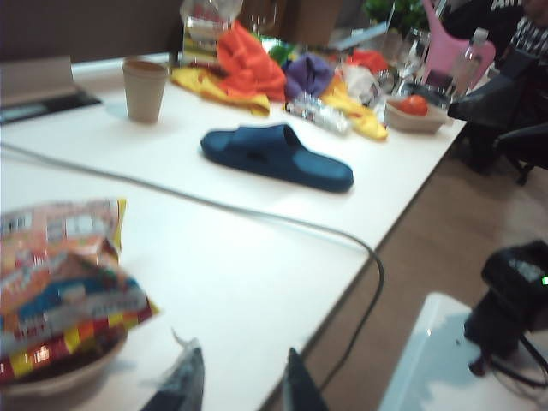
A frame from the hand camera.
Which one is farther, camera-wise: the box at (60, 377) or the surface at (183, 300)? The surface at (183, 300) is the more distant one.
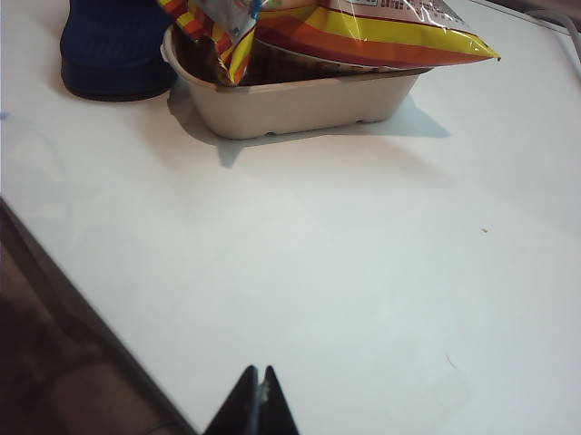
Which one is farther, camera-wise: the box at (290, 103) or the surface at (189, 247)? The box at (290, 103) is the more distant one.
